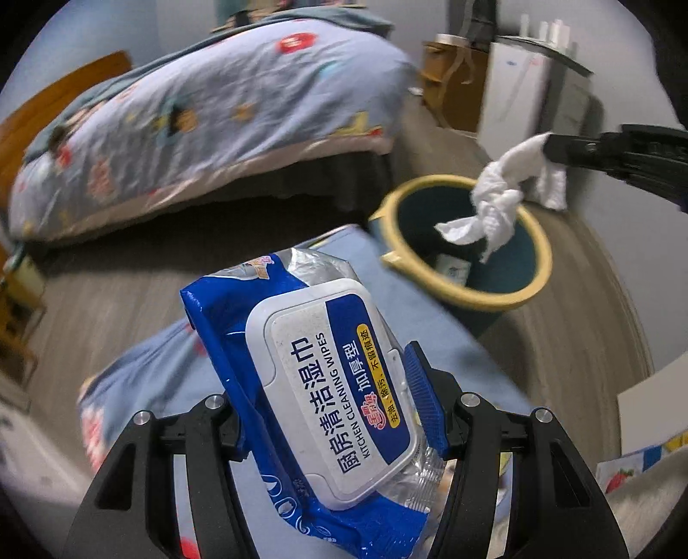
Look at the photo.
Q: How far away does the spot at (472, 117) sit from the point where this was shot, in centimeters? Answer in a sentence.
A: The spot at (472, 117) has a depth from the camera of 109.7 centimeters.
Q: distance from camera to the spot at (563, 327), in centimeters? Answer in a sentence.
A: The spot at (563, 327) appears at a camera distance of 50.4 centimeters.
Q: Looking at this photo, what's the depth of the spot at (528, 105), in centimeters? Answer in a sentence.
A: From the viewpoint of this photo, the spot at (528, 105) is 54.2 centimeters away.
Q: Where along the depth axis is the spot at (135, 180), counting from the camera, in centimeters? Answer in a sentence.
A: Along the camera's viewing axis, the spot at (135, 180) is 48.7 centimeters out.
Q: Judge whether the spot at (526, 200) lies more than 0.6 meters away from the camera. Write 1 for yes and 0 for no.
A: 1
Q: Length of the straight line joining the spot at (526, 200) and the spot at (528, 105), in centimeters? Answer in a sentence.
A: The spot at (528, 105) lies at a distance from the spot at (526, 200) of about 37.8 centimeters.
